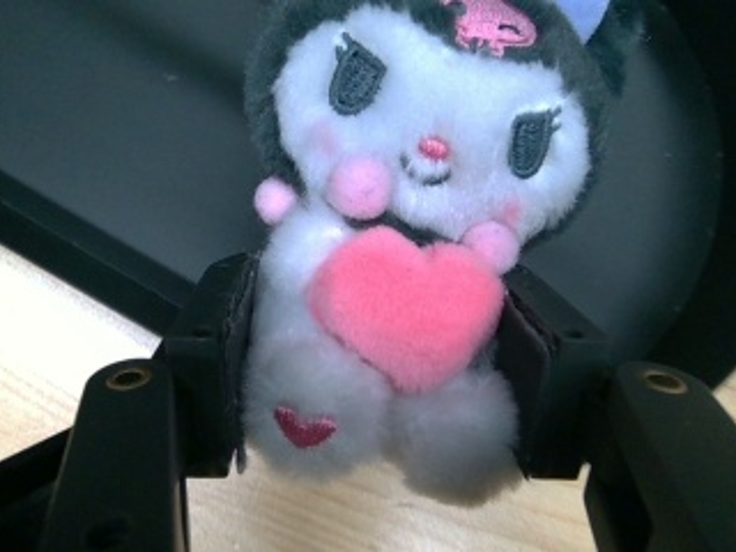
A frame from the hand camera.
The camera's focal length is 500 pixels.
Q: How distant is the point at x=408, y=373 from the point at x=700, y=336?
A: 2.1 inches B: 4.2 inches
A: B
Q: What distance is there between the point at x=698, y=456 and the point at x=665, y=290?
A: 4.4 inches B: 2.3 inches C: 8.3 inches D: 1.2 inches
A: A
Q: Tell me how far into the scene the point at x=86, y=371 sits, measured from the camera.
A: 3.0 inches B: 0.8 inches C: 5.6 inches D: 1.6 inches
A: C
